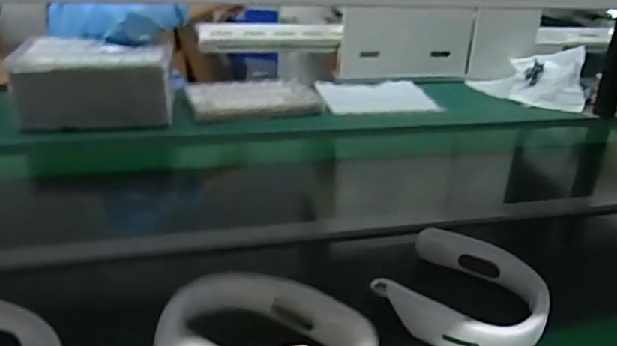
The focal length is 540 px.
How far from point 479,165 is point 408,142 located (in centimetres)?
25.2

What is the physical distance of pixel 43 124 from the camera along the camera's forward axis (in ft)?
3.950

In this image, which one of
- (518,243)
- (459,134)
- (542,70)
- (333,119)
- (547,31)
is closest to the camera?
(518,243)

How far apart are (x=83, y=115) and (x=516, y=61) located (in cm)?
122.0

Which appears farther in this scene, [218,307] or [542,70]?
[542,70]

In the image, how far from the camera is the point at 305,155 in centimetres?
169.7

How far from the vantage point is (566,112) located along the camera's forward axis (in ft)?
4.847

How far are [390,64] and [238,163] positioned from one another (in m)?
0.546

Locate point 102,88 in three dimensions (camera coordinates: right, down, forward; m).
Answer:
(-0.446, -0.183, 1.216)

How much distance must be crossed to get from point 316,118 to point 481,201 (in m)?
0.824

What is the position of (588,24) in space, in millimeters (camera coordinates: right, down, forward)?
(1221, -649, 2320)

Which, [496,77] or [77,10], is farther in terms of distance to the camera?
[496,77]

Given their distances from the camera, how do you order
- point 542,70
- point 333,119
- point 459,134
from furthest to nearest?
point 459,134 → point 542,70 → point 333,119

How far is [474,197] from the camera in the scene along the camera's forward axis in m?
1.900

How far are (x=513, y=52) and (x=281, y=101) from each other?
0.785 m

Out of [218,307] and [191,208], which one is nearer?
[218,307]

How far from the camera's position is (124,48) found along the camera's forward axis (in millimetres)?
1300

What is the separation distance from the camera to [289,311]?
63.0 centimetres

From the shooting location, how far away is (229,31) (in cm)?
169.3

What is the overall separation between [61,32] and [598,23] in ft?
6.909

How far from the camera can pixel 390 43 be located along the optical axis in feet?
5.298

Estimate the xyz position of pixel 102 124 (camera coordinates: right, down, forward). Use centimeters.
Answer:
(-45.6, -10.7, 124.0)

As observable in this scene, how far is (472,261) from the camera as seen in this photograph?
74.6 centimetres
